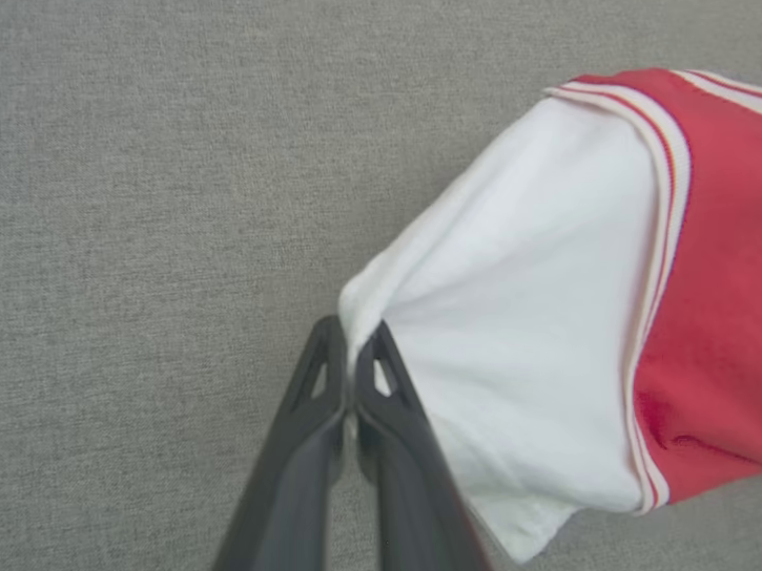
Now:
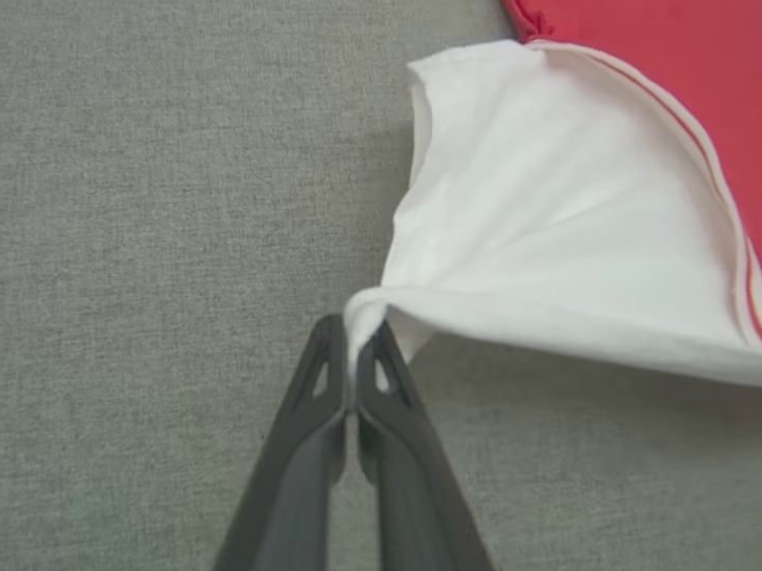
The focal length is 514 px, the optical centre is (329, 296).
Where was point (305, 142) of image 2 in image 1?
[186, 458]
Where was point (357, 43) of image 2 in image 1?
[242, 323]
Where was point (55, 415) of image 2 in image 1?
out of view
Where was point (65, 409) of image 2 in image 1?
out of view
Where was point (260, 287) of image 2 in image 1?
out of view
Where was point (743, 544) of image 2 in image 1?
out of view
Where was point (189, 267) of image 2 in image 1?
out of view
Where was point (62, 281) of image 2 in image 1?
out of view
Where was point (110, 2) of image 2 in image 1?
out of view
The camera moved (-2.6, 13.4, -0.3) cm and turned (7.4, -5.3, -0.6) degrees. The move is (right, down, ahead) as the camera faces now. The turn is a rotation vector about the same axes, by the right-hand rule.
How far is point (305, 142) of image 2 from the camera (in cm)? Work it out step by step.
Match in image 1: (186, 458)
Lens distortion: small
Without the rotation = (186, 458) rotated by (-7.4, 5.3, 0.6) degrees = (228, 529)
Parallax in y = 529 - 142 = 387 px
Pixels from centre = 529 - 296 = 233 px
Depth = (focal length · move down - pixels from centre · move ahead) / parallax = (514 · 13.4 - 233 · (-0.3)) / 387 = (6887.6 - (-69.9)) / 387 = 6957.5 / 387 = 18.0 cm
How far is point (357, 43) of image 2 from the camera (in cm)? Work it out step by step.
Match in image 1: (242, 323)
Lens distortion: small
Without the rotation = (242, 323) rotated by (-7.4, 5.3, 0.6) degrees = (289, 389)
Parallax in y = 389 - 43 = 346 px
Pixels from centre = 389 - 296 = 93 px
Depth = (focal length · move down - pixels from centre · move ahead) / parallax = (514 · 13.4 - 93 · (-0.3)) / 346 = (6887.6 - (-27.9)) / 346 = 6915.5 / 346 = 20.0 cm
